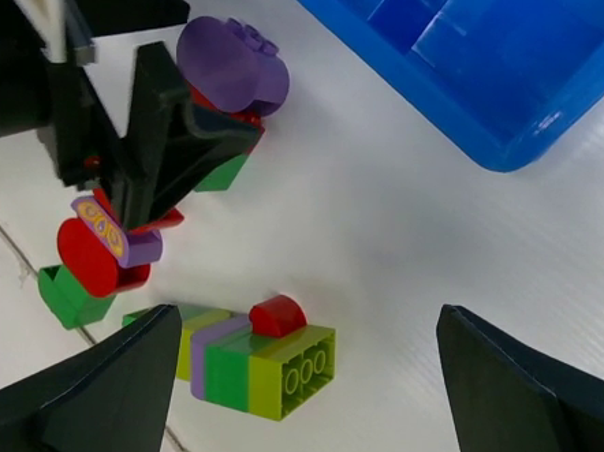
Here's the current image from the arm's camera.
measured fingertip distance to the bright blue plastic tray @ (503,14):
19.0 centimeters.
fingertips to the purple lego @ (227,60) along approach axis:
18.7 centimeters.
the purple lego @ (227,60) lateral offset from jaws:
4.5 centimeters left.
